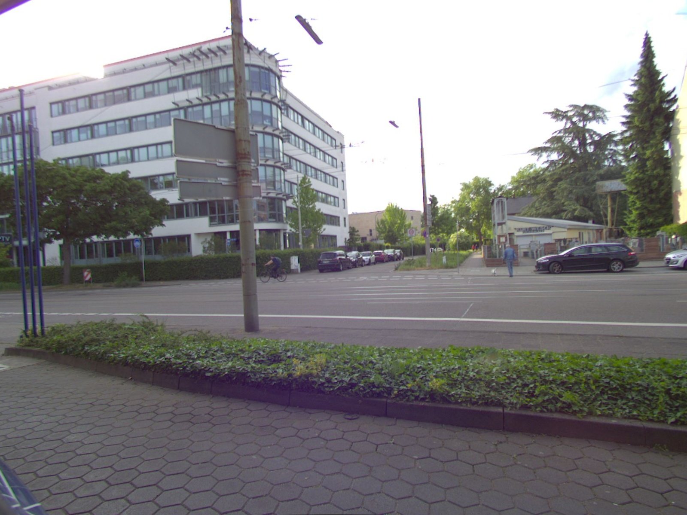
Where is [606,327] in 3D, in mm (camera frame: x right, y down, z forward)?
(5193, 1354, 8576)

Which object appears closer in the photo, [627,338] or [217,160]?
[627,338]

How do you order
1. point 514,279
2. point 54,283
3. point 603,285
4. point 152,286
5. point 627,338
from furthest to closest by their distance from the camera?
point 54,283, point 152,286, point 514,279, point 603,285, point 627,338

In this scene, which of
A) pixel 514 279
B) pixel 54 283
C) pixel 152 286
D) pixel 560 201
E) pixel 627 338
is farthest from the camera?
pixel 560 201

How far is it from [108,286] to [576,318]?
30.7 metres

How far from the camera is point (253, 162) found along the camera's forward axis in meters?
9.80

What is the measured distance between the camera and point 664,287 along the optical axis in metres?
13.7

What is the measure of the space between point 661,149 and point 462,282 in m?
29.7

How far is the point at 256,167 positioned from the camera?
9.78m

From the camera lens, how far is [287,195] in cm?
5127

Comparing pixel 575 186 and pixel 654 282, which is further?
pixel 575 186

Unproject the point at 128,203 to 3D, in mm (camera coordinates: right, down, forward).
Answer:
(-18018, -4381, 35606)

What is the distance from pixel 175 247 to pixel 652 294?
37122 millimetres

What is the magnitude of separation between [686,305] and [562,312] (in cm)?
300

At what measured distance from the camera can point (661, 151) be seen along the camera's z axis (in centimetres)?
3746

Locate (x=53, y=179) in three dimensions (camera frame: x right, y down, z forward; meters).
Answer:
(-19.99, -5.22, 29.17)

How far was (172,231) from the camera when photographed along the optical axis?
43.1m

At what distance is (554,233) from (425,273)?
20110 mm

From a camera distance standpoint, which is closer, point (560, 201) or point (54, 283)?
point (54, 283)

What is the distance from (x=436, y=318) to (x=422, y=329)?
1352 mm

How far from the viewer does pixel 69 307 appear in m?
18.5

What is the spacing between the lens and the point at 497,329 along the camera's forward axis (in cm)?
902

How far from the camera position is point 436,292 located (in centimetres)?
1610
